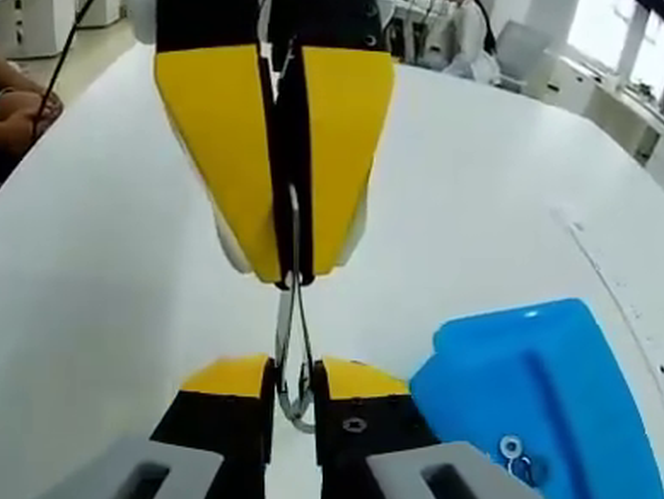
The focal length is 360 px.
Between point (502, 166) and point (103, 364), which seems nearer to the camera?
point (103, 364)

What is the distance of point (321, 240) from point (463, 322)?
11.6cm

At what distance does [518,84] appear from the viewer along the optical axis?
1.753 metres

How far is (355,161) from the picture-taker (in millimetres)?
74

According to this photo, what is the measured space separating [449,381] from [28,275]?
24.7cm

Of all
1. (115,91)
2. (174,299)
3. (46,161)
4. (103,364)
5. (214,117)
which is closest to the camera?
(214,117)

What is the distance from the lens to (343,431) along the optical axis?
74 millimetres

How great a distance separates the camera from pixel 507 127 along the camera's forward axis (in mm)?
525

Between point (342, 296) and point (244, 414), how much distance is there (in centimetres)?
15.3

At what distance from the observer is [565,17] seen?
2853 mm

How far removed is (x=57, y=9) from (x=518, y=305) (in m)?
3.453

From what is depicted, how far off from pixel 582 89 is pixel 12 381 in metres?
3.280

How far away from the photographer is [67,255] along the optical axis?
0.190 metres

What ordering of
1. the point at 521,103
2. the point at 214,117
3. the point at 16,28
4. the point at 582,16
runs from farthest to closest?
the point at 582,16 > the point at 16,28 > the point at 521,103 > the point at 214,117

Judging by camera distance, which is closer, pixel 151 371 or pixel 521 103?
pixel 151 371

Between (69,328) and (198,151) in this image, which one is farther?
(69,328)

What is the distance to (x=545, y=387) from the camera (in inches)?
7.88

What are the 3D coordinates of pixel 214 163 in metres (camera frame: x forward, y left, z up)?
(0.067, 0.023, 0.017)

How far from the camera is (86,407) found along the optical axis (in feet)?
0.447

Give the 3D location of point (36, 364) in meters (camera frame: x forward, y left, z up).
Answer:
(0.139, 0.153, -0.070)

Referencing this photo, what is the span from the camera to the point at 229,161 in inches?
2.66

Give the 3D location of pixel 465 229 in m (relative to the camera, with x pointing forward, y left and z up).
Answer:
(0.303, -0.117, 0.014)

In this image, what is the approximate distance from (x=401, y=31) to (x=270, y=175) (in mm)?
2265
